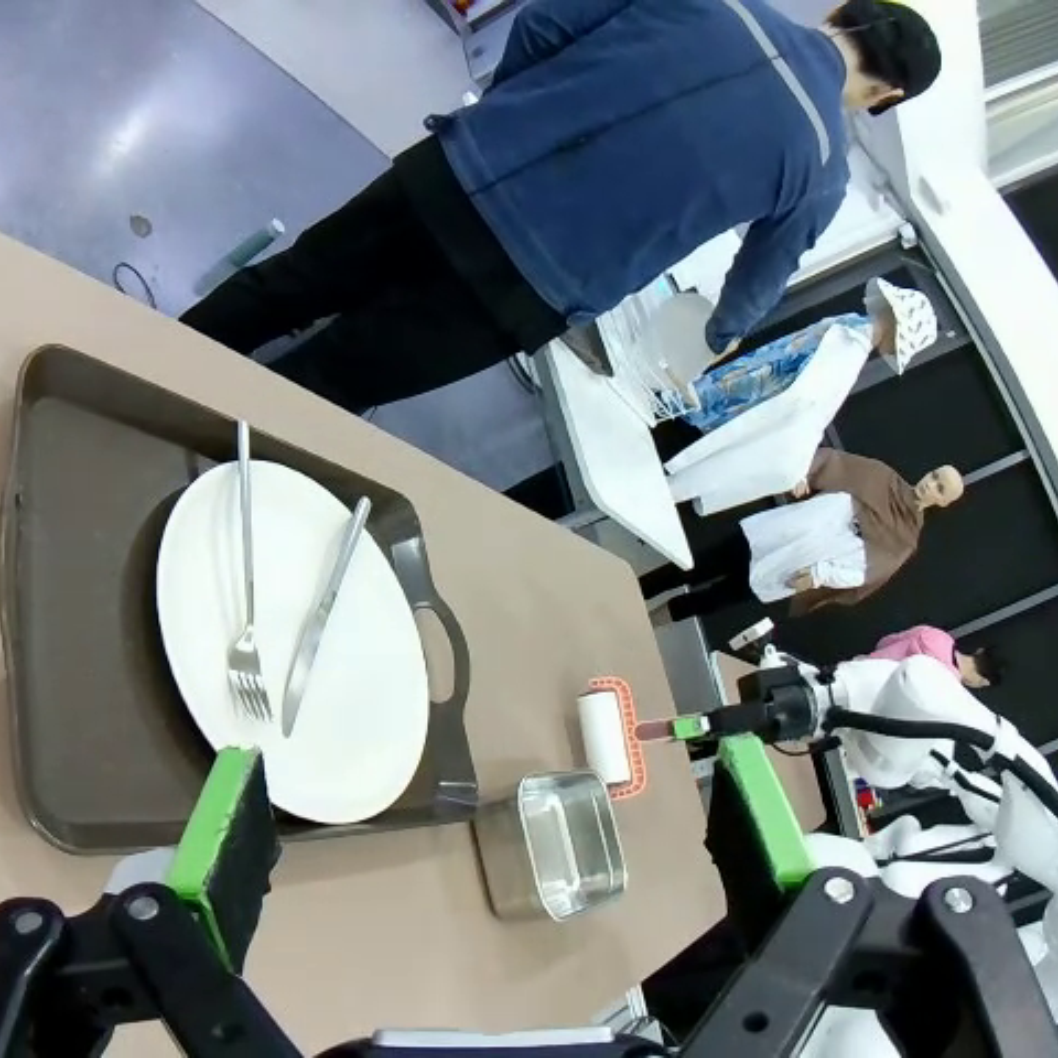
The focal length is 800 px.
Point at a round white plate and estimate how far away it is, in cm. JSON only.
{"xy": [347, 759], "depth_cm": 52.3}
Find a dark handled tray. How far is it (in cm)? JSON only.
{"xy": [113, 759], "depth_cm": 38.3}
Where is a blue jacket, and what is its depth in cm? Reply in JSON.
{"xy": [642, 126], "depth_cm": 98.9}
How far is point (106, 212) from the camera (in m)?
1.70
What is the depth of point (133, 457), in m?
0.47
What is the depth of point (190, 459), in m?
0.51
